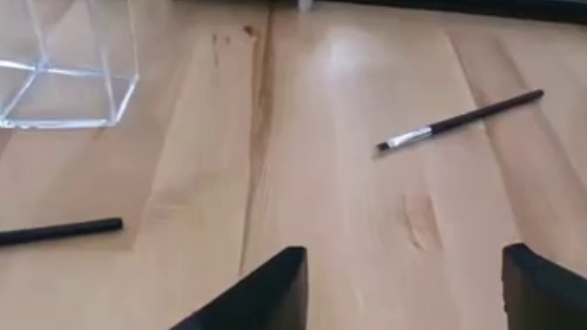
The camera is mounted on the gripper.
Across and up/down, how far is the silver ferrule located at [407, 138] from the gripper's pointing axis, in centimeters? 1.8 to the right and 3.0 down
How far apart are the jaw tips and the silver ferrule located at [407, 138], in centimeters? 21.1
